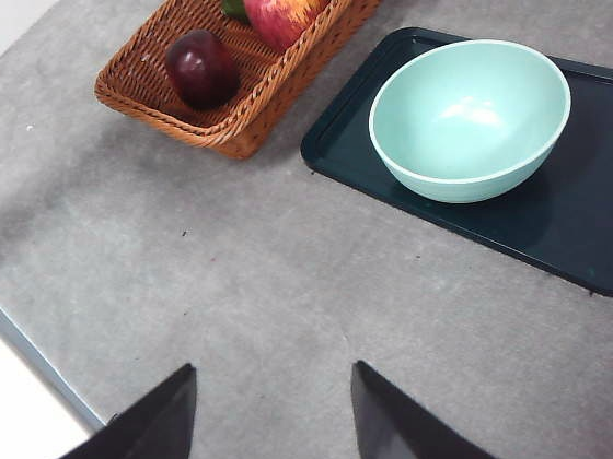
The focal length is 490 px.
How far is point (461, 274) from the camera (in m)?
0.328
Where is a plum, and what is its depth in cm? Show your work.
Pixel: (201, 68)
Edges: (174, 88), (229, 53)
Span in the image = sqrt((229 - 174)**2 + (88 - 53)**2) = 65 px
Actual span ~ 6.0 cm
Depth = focal length * actual span / span in the image = 490 * 6.0 / 65 = 45.2 cm
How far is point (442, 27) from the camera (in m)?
0.440
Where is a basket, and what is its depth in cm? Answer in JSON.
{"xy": [240, 126], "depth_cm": 37.9}
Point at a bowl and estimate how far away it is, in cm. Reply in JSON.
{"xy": [469, 119], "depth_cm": 37.1}
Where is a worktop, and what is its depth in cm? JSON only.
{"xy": [274, 284], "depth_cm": 37.2}
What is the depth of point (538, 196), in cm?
33.3
